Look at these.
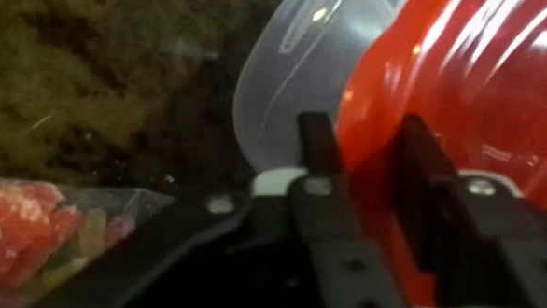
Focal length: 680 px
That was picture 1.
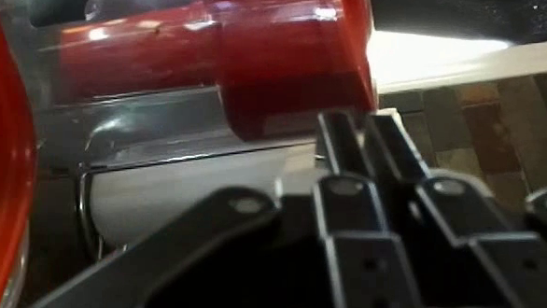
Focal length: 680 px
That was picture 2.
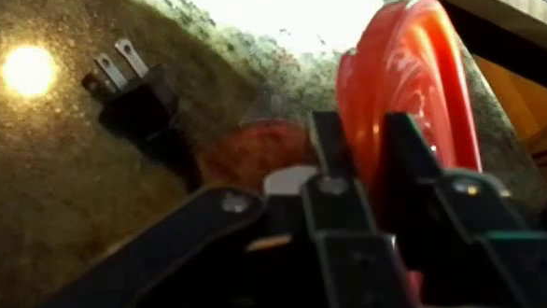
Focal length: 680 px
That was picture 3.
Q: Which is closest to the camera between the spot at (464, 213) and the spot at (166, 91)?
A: That's the spot at (464, 213).
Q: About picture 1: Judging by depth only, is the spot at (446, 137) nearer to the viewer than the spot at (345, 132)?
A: no
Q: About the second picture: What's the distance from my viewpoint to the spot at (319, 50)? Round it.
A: Depth: 0.39 m.
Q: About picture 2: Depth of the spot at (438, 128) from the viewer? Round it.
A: Roughly 0.91 m.
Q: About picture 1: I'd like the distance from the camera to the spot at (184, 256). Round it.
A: I'd say 0.11 m.
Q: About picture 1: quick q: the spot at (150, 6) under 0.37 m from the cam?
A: yes
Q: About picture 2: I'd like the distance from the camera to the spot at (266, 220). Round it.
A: Close to 0.12 m.
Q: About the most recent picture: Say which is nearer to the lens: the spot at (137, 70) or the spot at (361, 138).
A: The spot at (361, 138).
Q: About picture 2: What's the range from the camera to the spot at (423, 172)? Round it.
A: Close to 0.14 m.
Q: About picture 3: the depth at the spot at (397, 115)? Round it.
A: I'd say 0.17 m.
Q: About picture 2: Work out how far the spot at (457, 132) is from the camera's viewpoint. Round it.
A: It's 0.90 m away.
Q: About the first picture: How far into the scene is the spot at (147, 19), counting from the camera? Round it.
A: 0.22 m from the camera.
